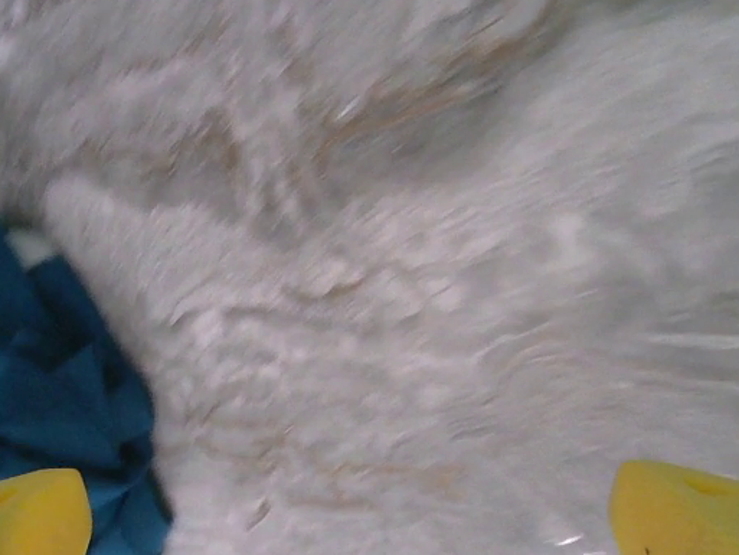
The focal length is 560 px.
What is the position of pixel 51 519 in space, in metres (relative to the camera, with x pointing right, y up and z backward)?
(-0.048, -0.036, -0.082)

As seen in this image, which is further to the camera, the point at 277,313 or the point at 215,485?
the point at 215,485

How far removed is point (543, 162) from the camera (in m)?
0.17

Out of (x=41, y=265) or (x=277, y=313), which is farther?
(x=41, y=265)

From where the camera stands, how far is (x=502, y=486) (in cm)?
19.5

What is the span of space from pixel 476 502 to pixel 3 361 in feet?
0.75

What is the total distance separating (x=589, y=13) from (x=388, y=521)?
0.624 ft

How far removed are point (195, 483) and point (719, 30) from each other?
0.28 metres

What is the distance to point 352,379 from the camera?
0.22m

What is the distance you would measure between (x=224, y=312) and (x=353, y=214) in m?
0.09

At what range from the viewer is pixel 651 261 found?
0.16m

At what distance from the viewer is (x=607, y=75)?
16.0 cm

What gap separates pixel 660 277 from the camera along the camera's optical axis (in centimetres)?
16.0

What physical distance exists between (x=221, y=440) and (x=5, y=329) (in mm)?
132

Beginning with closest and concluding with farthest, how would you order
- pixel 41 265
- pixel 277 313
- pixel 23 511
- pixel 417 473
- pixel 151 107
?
pixel 23 511 → pixel 417 473 → pixel 277 313 → pixel 151 107 → pixel 41 265

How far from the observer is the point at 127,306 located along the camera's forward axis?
297 mm

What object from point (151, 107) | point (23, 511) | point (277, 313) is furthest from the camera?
point (151, 107)

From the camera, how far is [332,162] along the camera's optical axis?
0.21m

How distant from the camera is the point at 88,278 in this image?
31.4cm

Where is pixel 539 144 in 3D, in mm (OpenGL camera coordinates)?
(51, 40, -173)

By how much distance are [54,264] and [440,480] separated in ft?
0.81

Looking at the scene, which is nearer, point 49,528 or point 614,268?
point 49,528

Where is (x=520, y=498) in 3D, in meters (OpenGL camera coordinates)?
(0.051, -0.075, -0.192)
